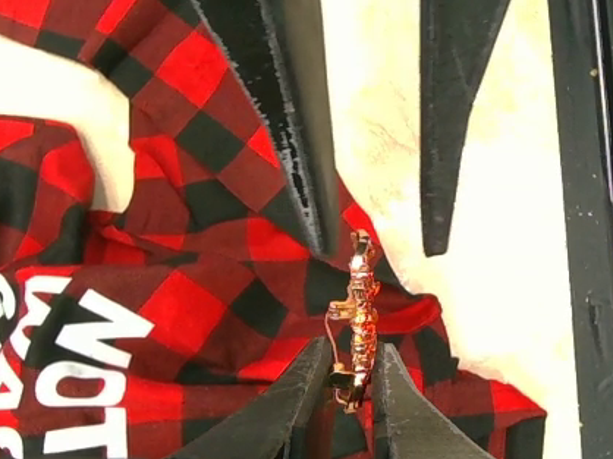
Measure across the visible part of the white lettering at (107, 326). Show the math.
Real size ≈ 2.9 cm
Opposite edges: (91, 356), (120, 305)
Size in pixels = √((120 − 91)² + (356 − 305)²) = 59 px
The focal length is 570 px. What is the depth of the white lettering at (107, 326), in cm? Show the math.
Depth = focal length × real size ÷ size in pixels = 570 × 2.9 ÷ 59 = 28.0 cm
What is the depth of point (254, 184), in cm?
35.2
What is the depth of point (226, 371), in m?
0.312
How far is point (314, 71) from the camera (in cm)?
12.8
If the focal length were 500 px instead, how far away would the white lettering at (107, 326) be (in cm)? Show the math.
Depth = focal length × real size ÷ size in pixels = 500 × 2.9 ÷ 59 = 24.6 cm
